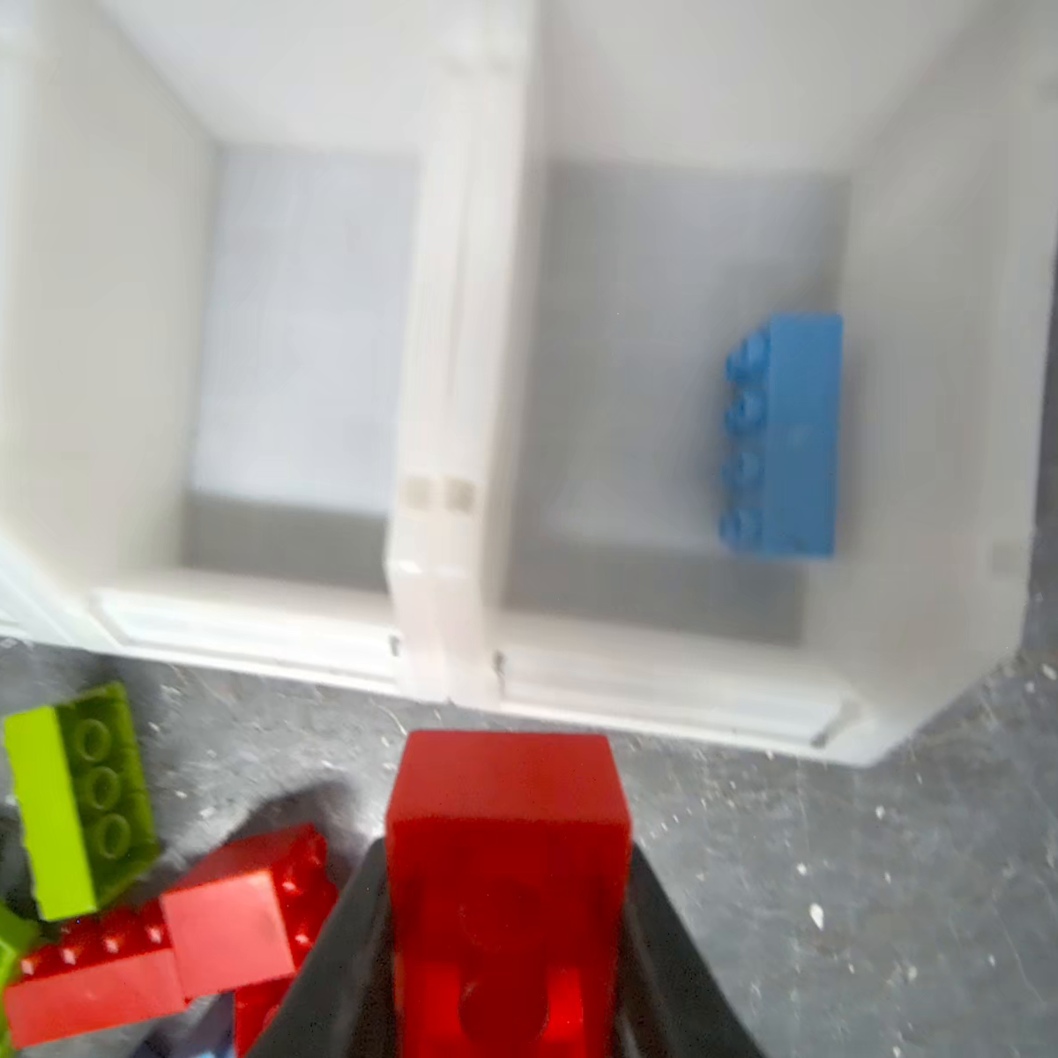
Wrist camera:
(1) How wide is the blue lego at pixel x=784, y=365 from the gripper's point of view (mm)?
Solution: 32 millimeters
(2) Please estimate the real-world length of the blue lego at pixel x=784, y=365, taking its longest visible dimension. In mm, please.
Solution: It comes to about 63 millimeters.
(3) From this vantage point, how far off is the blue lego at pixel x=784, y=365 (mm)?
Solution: 165 millimeters or so.
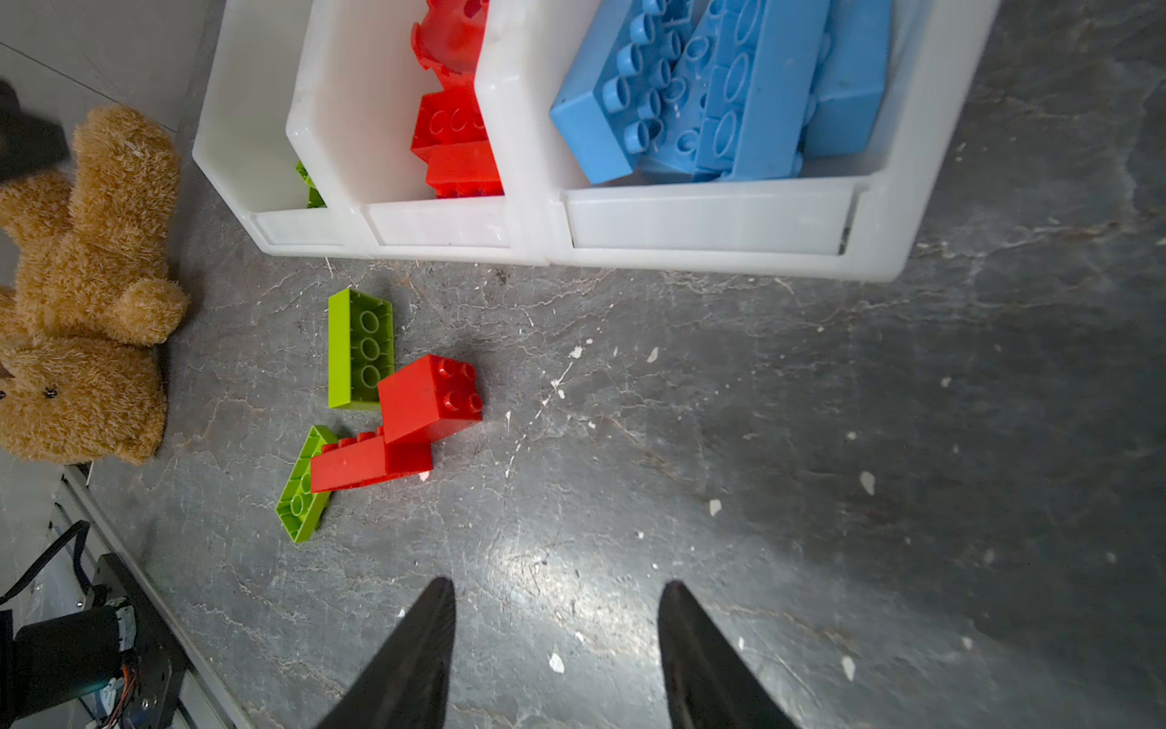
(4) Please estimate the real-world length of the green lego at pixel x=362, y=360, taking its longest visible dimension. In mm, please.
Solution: It comes to about 65 millimeters.
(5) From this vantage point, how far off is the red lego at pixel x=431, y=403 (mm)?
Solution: 193 millimeters or so.
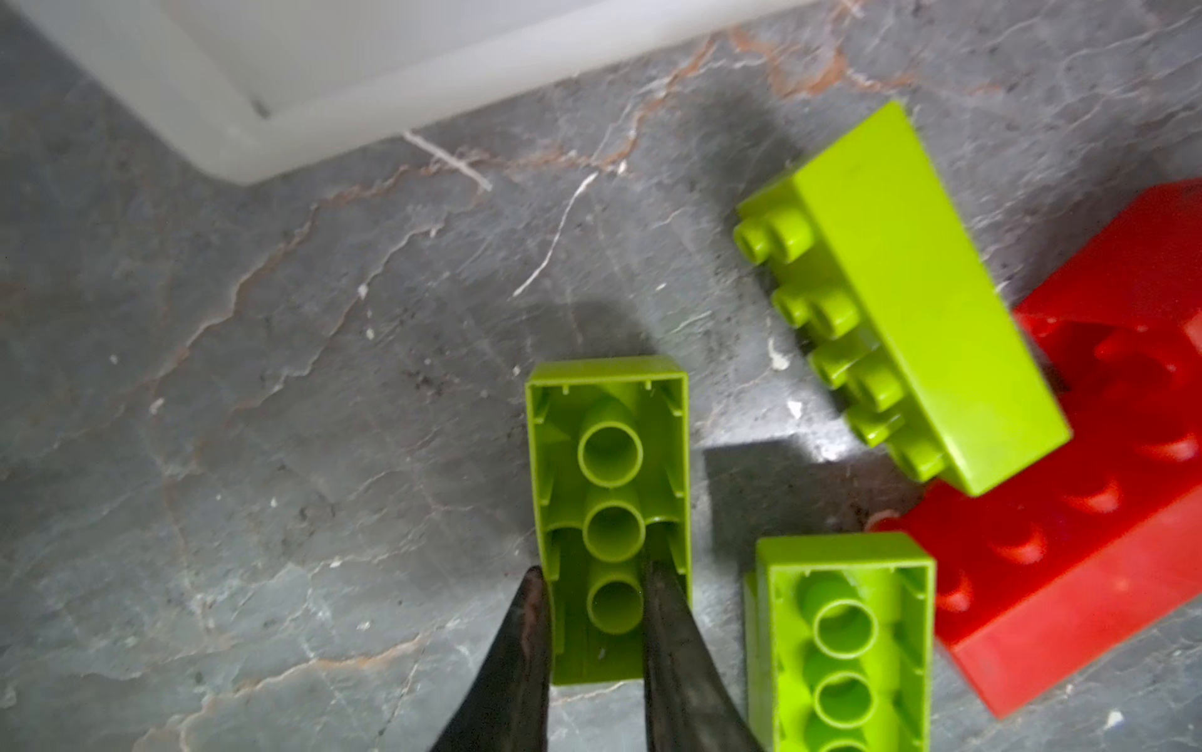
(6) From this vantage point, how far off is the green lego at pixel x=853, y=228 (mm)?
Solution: 70 millimeters or so.
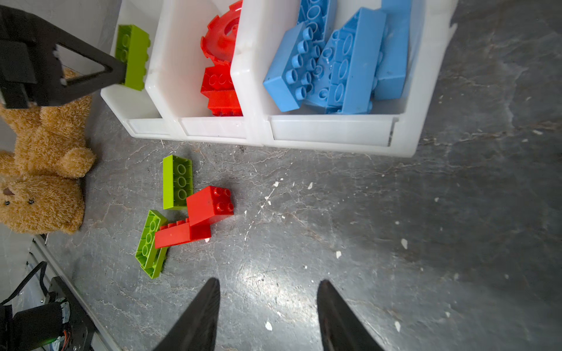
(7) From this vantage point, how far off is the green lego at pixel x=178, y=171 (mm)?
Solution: 262 millimeters or so.
